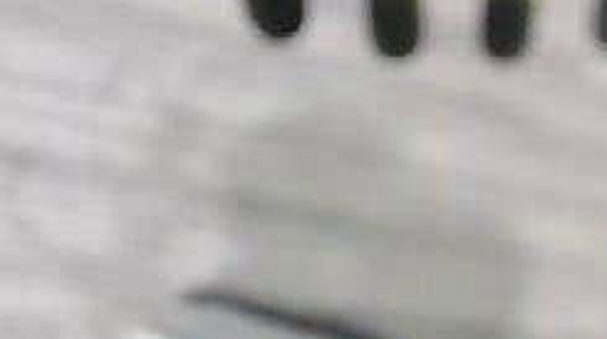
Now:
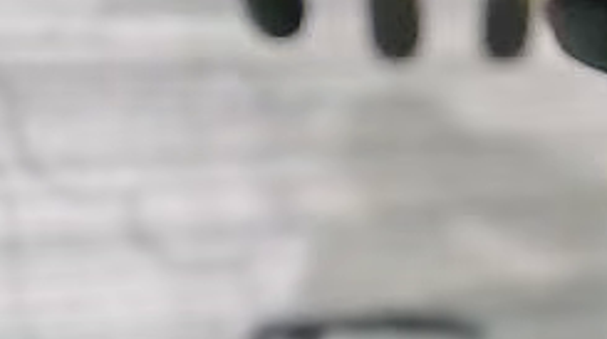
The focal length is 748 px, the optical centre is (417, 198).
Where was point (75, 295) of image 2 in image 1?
[21, 214]
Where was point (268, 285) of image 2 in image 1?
[212, 256]
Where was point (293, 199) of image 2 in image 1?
[259, 181]
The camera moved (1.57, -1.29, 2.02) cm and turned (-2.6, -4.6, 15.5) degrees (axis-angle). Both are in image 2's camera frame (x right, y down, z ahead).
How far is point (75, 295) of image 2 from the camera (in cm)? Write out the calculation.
In image 1: (21, 214)
Lens distortion: small
With the camera's turn undone = (21, 214) rotated by (2.6, 4.6, -15.5) degrees = (108, 274)
Shift in x = 108 − 75 = 33 px
Pixels from centre = 108 − 417 = -309 px
Depth = (focal length × move right − pixels from centre × move ahead) / shift = (748 × 1.57 − (-309) × 2.02) / 33 = (1174.36 − (-624.18)) / 33 = 1798.54 / 33 = 54.5 cm
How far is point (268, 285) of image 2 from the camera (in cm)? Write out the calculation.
In image 1: (212, 256)
Lens distortion: small
With the camera's turn undone = (212, 256) rotated by (2.6, 4.6, -15.5) degrees = (293, 265)
Shift in x = 293 − 268 = 25 px
Pixels from centre = 293 − 417 = -124 px
Depth = (focal length × move right − pixels from centre × move ahead) / shift = (748 × 1.57 − (-124) × 2.02) / 25 = (1174.36 − (-250.48)) / 25 = 1424.84 / 25 = 57.0 cm
